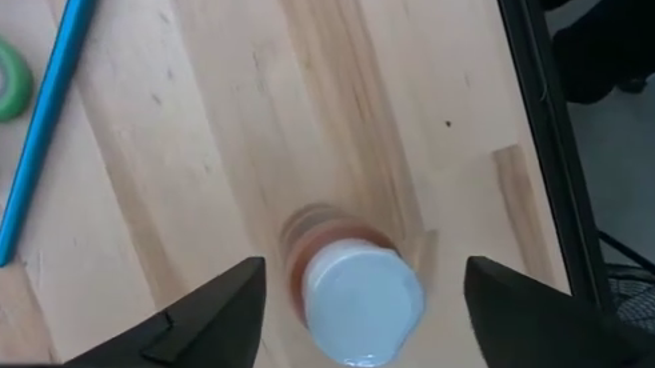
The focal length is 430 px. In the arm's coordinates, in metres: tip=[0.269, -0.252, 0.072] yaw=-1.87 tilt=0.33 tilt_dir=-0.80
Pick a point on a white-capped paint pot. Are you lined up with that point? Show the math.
White-capped paint pot: at (358, 312)
Spot straight below the gripper: (369, 272)
Gap right in the picture ≈ -0.006 m
Gap up in the picture ≈ -0.006 m
Picture right, in the arm's axes = (cos(yaw), sin(yaw)) = (cos(-1.87), sin(-1.87)) = (-0.295, -0.956)
Picture up, in the arm's axes = (-sin(yaw), cos(yaw)) = (0.956, -0.295)
Move = gap right · picture right + gap up · picture up = -0.006 · (-0.295, -0.956) + (-0.006) · (0.956, -0.295) = (-0.004, 0.008) m
Goal = tip + move = (0.269, -0.252) + (-0.004, 0.008) = (0.265, -0.244) m
Length of the move = √((-0.004)² + 0.008²) = 0.009 m
Lined up (within 0.02 m)? 0.009 < 0.02, so yes
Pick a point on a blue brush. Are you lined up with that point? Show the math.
Blue brush: at (50, 100)
Spot straight below the gripper: (369, 272)
Gap right in the picture ≈ -0.109 m
Gap up in the picture ≈ 0.053 m
Picture right, in the arm's axes = (cos(yaw), sin(yaw)) = (cos(-1.87), sin(-1.87)) = (-0.295, -0.956)
Picture up, in the arm's axes = (-sin(yaw), cos(yaw)) = (0.956, -0.295)
Move = gap right · picture right + gap up · picture up = -0.109 · (-0.295, -0.956) + 0.053 · (0.956, -0.295) = (0.083, 0.089) m
Goal = tip + move = (0.269, -0.252) + (0.083, 0.089) = (0.352, -0.163) m
Length of the move = √(0.083² + 0.089²) = 0.122 m
Lined up (within 0.02 m)? 0.122 ≥ 0.02, so no
